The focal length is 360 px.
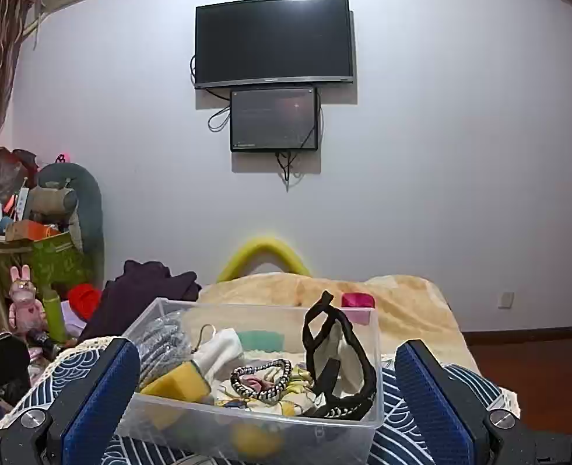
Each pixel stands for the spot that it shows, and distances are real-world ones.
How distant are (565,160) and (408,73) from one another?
97.3 cm

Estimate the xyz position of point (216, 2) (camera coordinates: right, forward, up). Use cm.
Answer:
(-32.6, 151.5, 115.6)

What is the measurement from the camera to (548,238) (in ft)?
5.082

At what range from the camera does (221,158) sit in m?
1.675

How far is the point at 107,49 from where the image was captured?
161.0 centimetres

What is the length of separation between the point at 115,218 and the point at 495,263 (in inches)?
79.09

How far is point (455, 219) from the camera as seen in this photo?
63.03 inches

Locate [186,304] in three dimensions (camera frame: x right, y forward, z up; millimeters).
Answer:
(-117, 407, -84)

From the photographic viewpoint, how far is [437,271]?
5.460ft

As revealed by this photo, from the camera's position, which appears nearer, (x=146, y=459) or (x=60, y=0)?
(x=146, y=459)

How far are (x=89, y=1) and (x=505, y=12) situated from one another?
228.4 cm

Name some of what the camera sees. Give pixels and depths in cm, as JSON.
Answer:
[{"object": "floor", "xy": [561, 366], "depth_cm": 139.7}, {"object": "dark TV", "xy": [274, 41], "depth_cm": 147.3}, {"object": "smaller screen", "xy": [274, 118], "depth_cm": 154.4}]

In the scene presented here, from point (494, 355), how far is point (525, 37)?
1.675m

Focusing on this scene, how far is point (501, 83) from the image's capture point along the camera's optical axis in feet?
4.712

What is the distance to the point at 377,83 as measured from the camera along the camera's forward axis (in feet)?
4.995

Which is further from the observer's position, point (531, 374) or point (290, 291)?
point (531, 374)

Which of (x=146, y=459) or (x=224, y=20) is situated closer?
(x=146, y=459)

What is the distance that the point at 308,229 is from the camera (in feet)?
5.564
